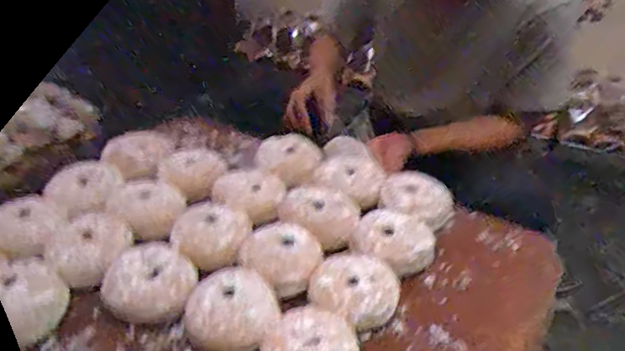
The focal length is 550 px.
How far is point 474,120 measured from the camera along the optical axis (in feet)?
3.104

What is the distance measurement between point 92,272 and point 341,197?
28.1cm

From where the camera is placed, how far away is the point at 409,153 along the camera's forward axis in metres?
0.986

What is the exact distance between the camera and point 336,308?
509 mm

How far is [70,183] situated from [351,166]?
0.341 m

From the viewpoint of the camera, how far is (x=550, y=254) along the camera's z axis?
2.105 ft

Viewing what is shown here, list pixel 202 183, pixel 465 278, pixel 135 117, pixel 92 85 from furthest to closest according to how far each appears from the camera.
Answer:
pixel 135 117
pixel 92 85
pixel 202 183
pixel 465 278

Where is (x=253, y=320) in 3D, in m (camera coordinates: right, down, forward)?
(-0.053, 0.129, 0.487)

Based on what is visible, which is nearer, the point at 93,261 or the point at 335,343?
the point at 335,343

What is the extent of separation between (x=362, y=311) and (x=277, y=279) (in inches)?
3.51

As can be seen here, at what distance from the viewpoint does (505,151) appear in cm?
99.9

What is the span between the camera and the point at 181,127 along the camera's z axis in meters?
0.763

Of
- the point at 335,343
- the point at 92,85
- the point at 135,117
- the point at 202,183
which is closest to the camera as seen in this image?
the point at 335,343

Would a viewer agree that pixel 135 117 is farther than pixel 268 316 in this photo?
Yes

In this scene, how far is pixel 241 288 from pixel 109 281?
127mm

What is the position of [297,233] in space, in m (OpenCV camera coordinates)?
(-0.015, 0.061, 0.574)

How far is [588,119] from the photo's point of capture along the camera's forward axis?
1.631 meters

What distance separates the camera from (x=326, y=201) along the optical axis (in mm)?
634

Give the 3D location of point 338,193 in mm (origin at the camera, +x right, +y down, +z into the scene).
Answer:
(30, 21, 649)

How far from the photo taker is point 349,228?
61.6 cm

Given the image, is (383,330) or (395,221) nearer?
(383,330)

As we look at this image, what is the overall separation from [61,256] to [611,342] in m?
1.031

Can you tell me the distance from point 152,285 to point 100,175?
183mm
